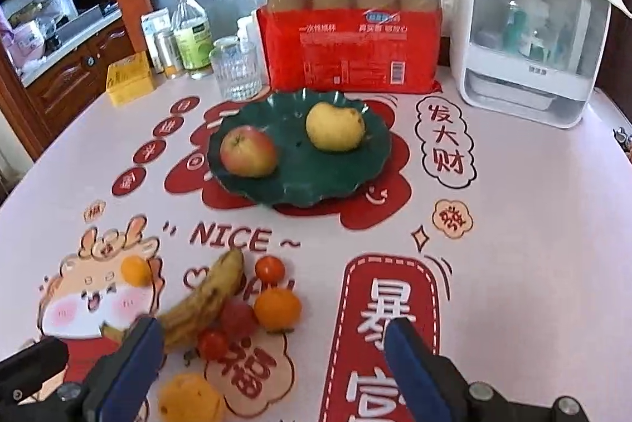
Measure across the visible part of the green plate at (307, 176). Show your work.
Physical span ≈ 23.4 cm
Opposite edges: (209, 161), (390, 135)
Apparent span = √((390 - 209)² + (161 - 135)²) = 183 px
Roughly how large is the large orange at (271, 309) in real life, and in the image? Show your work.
Physical span ≈ 4.1 cm
Opposite edges: (253, 309), (301, 309)
Apparent span = 301 - 253 = 48 px
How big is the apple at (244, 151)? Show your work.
Physical span ≈ 6.6 cm
Opposite edges: (220, 151), (276, 151)
Apparent span = 276 - 220 = 56 px
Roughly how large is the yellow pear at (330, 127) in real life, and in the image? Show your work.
Physical span ≈ 7.3 cm
Opposite edges: (305, 122), (364, 135)
Apparent span = √((364 - 305)² + (135 - 122)²) = 60 px
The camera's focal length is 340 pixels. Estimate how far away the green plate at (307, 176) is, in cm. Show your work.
Distance = focal length · physical span / apparent span = 340 · 23.4 / 183 = 43.5 cm
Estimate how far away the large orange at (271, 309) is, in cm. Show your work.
Distance = focal length · physical span / apparent span = 340 · 4.1 / 48 = 29.0 cm
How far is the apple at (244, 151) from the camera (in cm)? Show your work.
Distance = focal length · physical span / apparent span = 340 · 6.6 / 56 = 40.1 cm
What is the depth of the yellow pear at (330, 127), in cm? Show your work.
Distance = focal length · physical span / apparent span = 340 · 7.3 / 60 = 41.4 cm
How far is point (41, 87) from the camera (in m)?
1.14
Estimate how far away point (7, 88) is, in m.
0.92
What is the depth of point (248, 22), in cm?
57.7
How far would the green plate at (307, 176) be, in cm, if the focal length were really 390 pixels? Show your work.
Distance = focal length · physical span / apparent span = 390 · 23.4 / 183 = 49.9 cm
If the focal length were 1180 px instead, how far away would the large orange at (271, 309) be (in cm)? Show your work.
Distance = focal length · physical span / apparent span = 1180 · 4.1 / 48 = 100.8 cm
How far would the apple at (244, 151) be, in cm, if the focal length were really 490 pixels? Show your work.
Distance = focal length · physical span / apparent span = 490 · 6.6 / 56 = 57.8 cm
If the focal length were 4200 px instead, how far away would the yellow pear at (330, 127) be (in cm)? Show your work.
Distance = focal length · physical span / apparent span = 4200 · 7.3 / 60 = 511.0 cm
